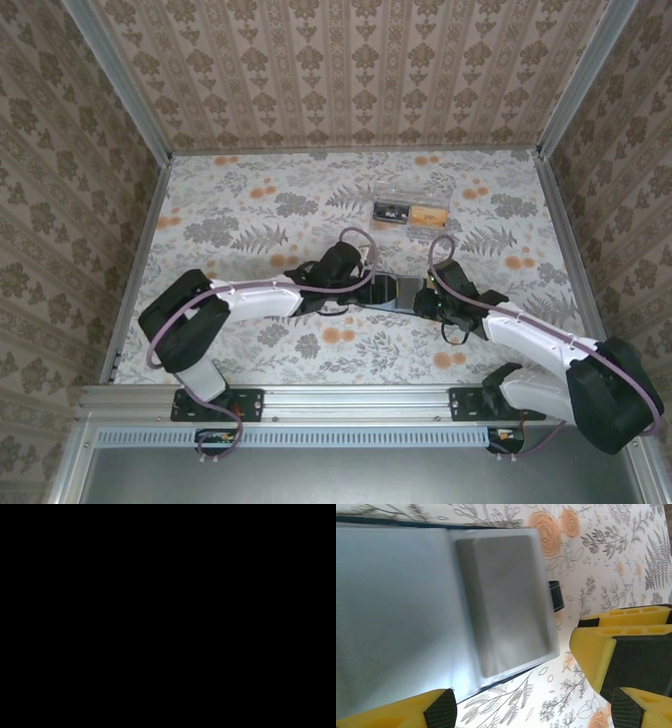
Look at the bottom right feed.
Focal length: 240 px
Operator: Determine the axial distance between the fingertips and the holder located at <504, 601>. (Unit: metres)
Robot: 0.070m
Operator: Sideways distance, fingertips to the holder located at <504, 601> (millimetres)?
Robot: left 18mm
